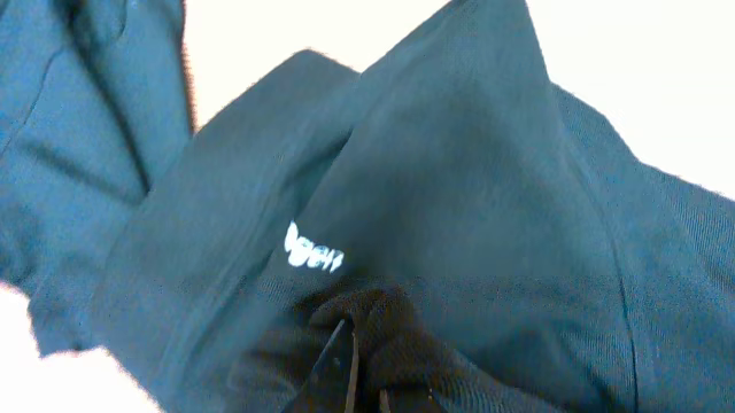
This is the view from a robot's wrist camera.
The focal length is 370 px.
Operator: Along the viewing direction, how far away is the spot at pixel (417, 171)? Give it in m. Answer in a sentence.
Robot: The camera is 0.162 m from the spot at pixel (417, 171).
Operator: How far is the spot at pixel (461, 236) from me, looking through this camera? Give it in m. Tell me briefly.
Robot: Maybe 0.163 m.
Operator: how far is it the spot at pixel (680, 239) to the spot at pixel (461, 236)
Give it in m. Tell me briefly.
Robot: 0.102 m
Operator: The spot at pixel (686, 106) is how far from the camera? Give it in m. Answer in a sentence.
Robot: It's roughly 0.179 m from the lens.
